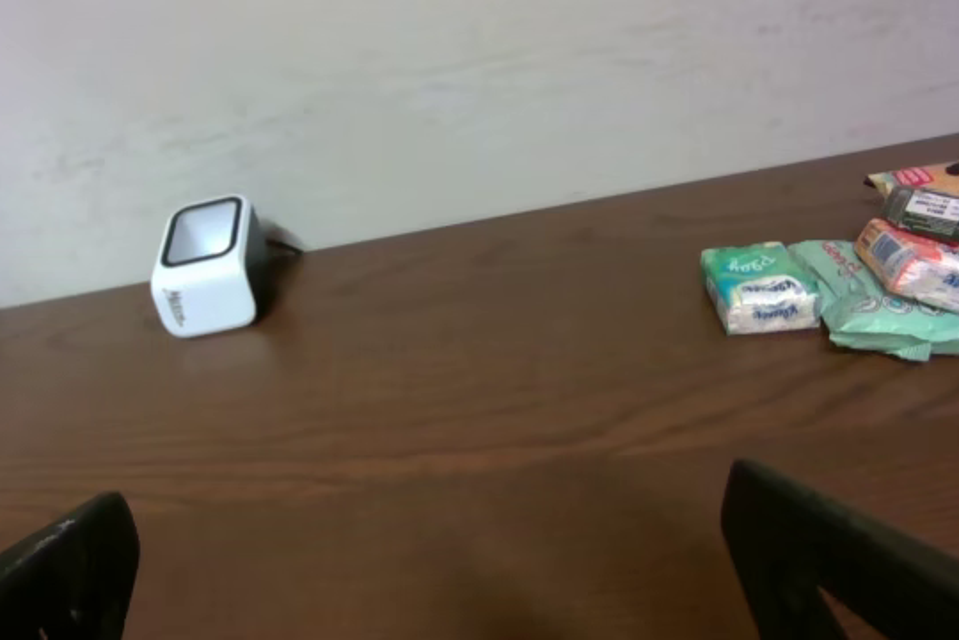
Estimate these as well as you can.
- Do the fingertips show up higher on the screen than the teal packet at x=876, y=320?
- No.
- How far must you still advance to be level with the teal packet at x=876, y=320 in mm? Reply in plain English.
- Something like 221 mm.
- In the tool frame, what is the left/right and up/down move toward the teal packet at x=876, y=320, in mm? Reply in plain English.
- You'd move 260 mm right and 64 mm down.
